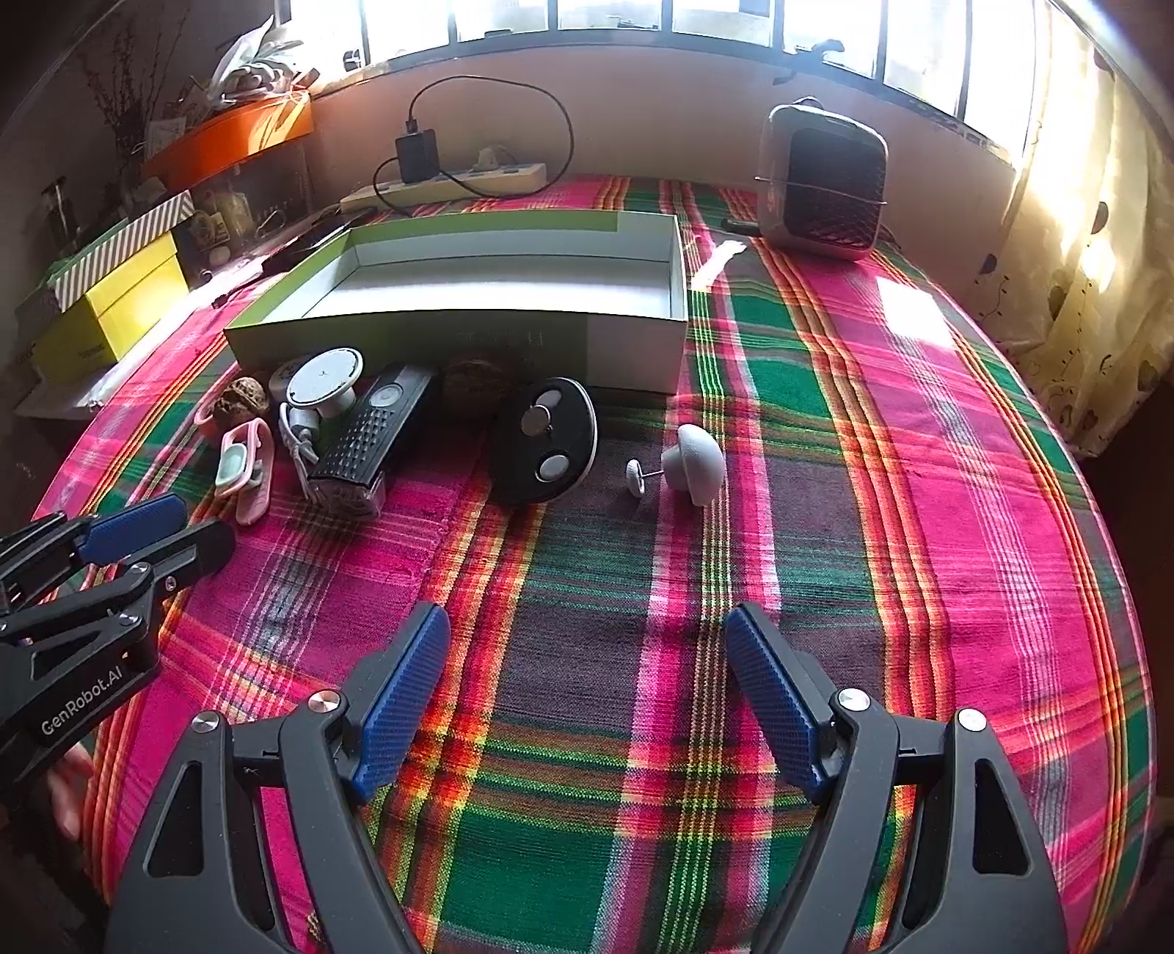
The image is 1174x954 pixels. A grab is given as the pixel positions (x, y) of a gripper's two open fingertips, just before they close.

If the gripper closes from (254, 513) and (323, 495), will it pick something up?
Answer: No

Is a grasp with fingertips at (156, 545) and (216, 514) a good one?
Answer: No

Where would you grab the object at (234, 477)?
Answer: [[219, 502], [292, 459]]

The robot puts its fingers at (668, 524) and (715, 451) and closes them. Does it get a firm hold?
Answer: Yes

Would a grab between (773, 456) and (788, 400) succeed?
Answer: No

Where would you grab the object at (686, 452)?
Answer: [[650, 429], [739, 542]]

